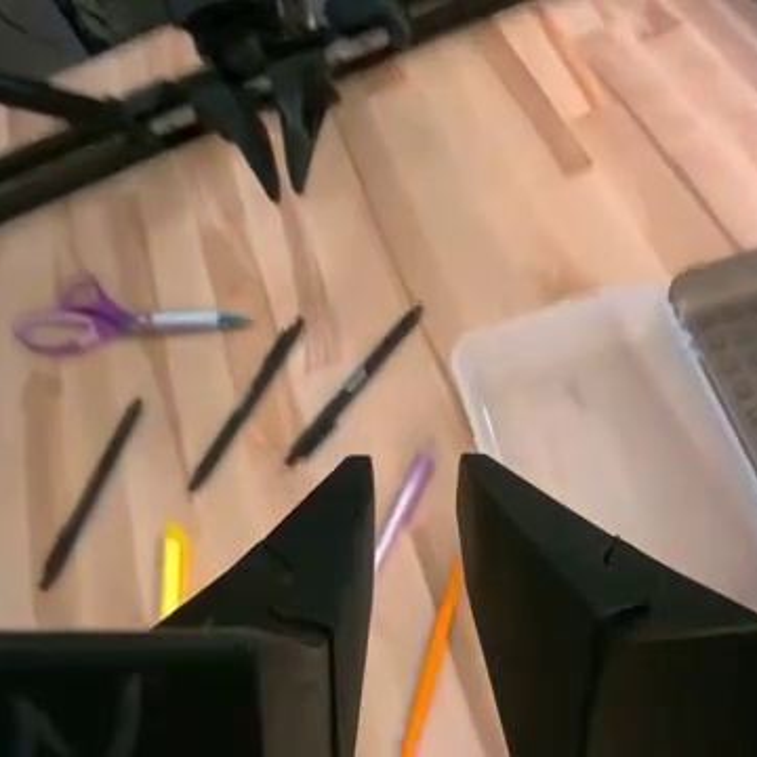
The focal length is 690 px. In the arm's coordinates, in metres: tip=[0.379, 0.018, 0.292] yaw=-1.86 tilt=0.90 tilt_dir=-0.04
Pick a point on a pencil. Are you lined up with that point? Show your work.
Pencil: at (436, 659)
Spot straight below the gripper: (553, 677)
Offset right in the picture ≈ -0.066 m
Offset up in the picture ≈ 0.013 m
Picture right, in the arm's axes = (cos(yaw), sin(yaw)) = (cos(-1.86), sin(-1.86)) = (-0.285, -0.958)
Picture up, in the arm's axes = (-sin(yaw), cos(yaw)) = (0.958, -0.285)
Move = offset right * picture right + offset up * picture up = -0.066 * (-0.285, -0.958) + 0.013 * (0.958, -0.285) = (0.031, 0.060) m
New position = tip + move = (0.379, 0.018) + (0.031, 0.060) = (0.410, 0.078) m
Distance to move = sqrt(0.031^2 + 0.060^2) = 0.068 m
Lined up (within 0.02 m)? 0.068 >= 0.02, so no
